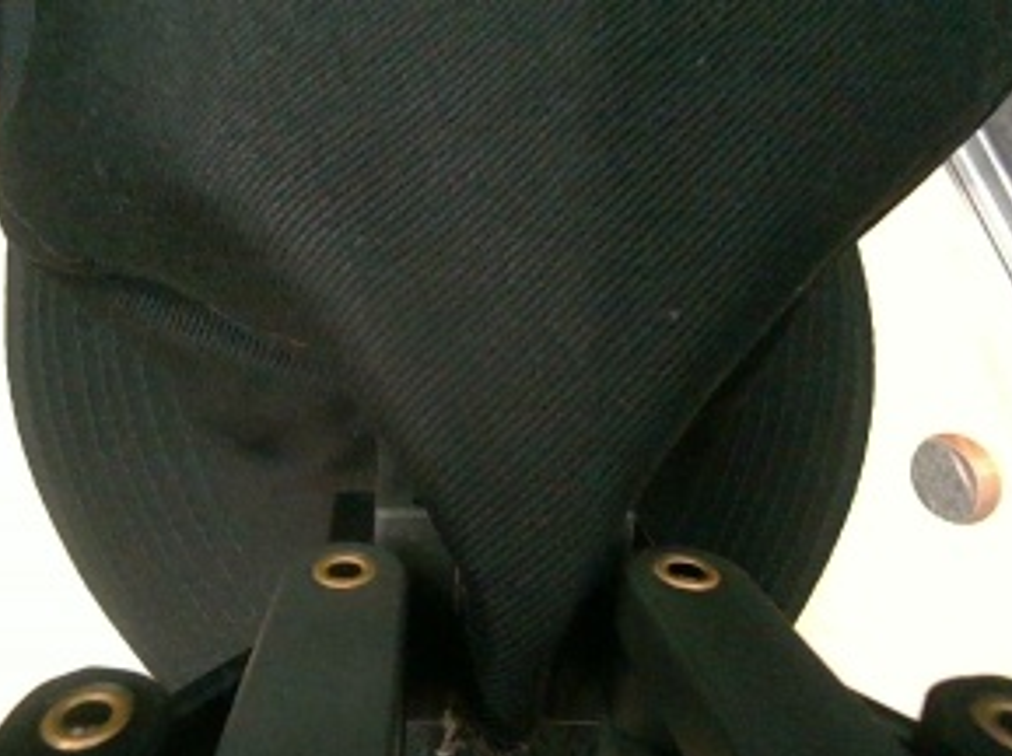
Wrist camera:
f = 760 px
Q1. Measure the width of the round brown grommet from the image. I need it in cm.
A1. 5

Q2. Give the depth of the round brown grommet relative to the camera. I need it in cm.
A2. 41

